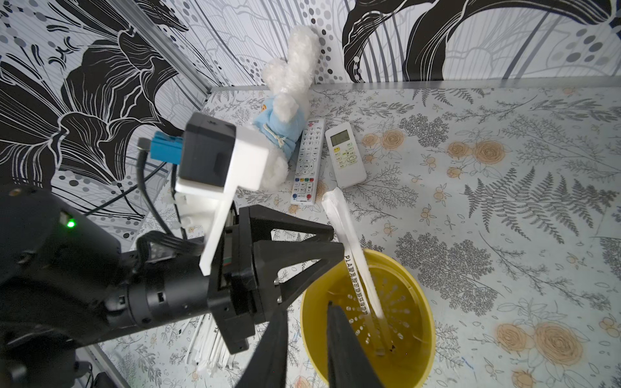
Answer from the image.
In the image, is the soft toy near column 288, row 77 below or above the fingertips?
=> Above.
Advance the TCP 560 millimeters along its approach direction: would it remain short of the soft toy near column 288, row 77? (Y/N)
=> N.
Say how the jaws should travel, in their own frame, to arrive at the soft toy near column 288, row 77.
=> Left by 4.2 centimeters, up by 8.9 centimeters, forward by 41.2 centimeters.
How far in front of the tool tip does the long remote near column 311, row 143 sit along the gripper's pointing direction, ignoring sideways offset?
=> 38.1 centimeters.
